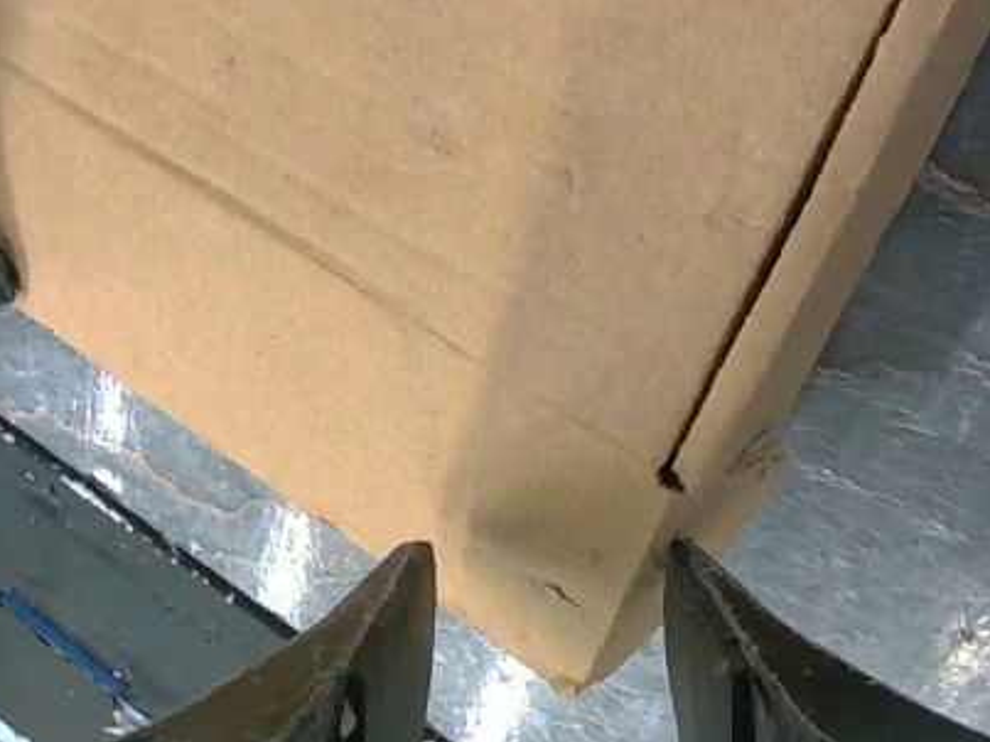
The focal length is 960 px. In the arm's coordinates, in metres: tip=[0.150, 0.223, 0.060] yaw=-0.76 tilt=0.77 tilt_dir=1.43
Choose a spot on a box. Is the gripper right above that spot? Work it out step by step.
Box: pixel (475, 185)
Where the gripper would land: (546, 568)
Offset right in the image ≈ -0.006 m
Offset up in the image ≈ 0.057 m
Image right, in the arm's axes = (cos(yaw), sin(yaw)) = (cos(-0.76), sin(-0.76)) = (0.725, -0.689)
Image up, in the arm's axes = (-sin(yaw), cos(yaw)) = (0.689, 0.725)
Move = offset right × image right + offset up × image up = -0.006 × (0.725, -0.689) + 0.057 × (0.689, 0.725) = (0.035, 0.045) m
Goal = tip + move = (0.150, 0.223) + (0.035, 0.045) = (0.185, 0.268) m
Distance to move = √(0.035² + 0.045²) = 0.057 m
Lined up (within 0.02 m)? 0.057 ≥ 0.02, so no
